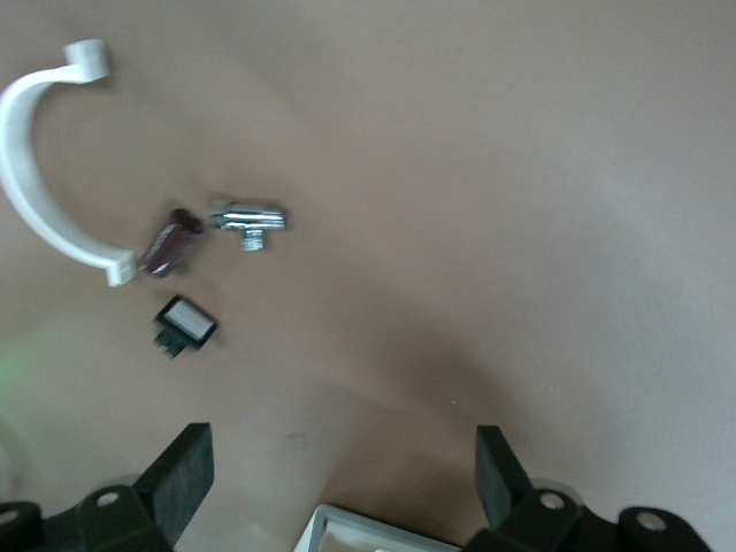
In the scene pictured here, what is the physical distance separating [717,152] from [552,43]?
14.3cm

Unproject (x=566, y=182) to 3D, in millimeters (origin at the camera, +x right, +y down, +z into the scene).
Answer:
(148, -75, 336)

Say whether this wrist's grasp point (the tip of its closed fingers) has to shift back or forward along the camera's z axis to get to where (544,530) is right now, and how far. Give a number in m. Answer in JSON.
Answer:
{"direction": "back", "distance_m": 0.070}

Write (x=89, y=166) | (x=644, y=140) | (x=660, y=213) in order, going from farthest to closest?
(x=89, y=166) > (x=660, y=213) > (x=644, y=140)

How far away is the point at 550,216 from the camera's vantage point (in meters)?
0.350

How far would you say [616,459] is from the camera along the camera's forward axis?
46.3 centimetres

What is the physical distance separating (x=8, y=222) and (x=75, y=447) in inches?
11.94

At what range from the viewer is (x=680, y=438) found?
1.445 ft

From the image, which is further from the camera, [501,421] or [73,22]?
[501,421]

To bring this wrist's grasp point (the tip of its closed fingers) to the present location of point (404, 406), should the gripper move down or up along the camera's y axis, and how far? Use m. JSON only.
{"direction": "down", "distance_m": 0.068}

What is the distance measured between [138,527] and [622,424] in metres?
0.466

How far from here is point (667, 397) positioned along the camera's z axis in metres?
0.418

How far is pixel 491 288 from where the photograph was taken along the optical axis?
386 millimetres

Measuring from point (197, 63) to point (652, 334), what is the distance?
0.434 m

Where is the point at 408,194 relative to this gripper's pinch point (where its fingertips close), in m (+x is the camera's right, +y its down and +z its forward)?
(0.040, -0.131, 0.191)

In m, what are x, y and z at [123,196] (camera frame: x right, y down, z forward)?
(-0.216, -0.074, 0.386)

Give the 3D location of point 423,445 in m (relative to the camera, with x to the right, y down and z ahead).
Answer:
(0.057, 0.180, 0.486)

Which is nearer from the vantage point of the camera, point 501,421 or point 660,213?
point 660,213

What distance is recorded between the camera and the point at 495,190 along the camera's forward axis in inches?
13.62

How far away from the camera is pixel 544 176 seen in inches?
13.25

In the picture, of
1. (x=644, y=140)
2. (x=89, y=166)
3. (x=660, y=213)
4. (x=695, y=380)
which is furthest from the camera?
(x=695, y=380)

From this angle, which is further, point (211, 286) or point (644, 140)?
point (211, 286)

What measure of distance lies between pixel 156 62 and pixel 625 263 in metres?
0.398

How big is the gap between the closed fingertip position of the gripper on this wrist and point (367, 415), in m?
0.320

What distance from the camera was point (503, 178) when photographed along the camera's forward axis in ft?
1.119

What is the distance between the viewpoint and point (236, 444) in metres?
0.519

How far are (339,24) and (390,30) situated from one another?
3.5 cm
